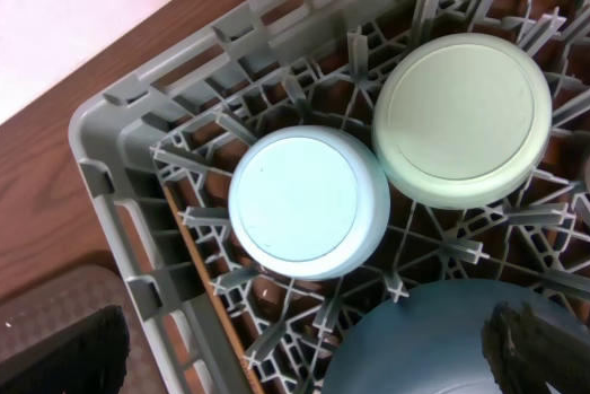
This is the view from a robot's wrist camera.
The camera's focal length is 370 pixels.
### How far should the jaws open to grab the pale blue bowl at (304, 203)? I need it in m.
approx. 0.107 m

### The pale blue bowl at (304, 203) and the mint bowl at (461, 113): distance? I need it in m.
approx. 0.109 m

